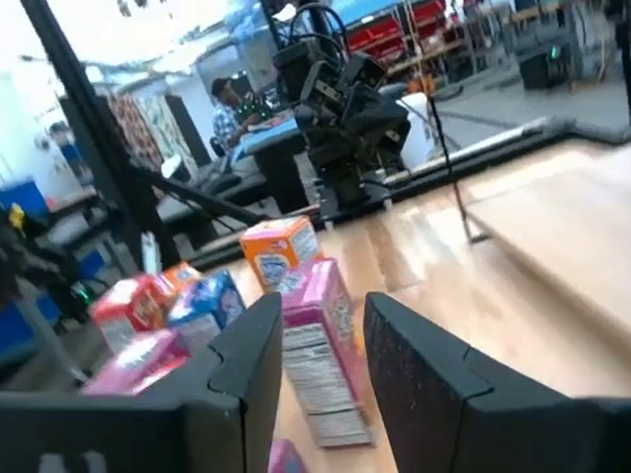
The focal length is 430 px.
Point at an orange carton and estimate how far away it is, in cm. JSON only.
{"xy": [278, 242], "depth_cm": 42.9}
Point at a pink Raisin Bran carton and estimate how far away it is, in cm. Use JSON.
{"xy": [322, 360], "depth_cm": 27.6}
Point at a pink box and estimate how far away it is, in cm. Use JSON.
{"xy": [155, 350], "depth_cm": 31.4}
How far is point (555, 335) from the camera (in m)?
0.303
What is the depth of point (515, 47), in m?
3.935
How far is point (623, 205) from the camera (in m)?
0.359
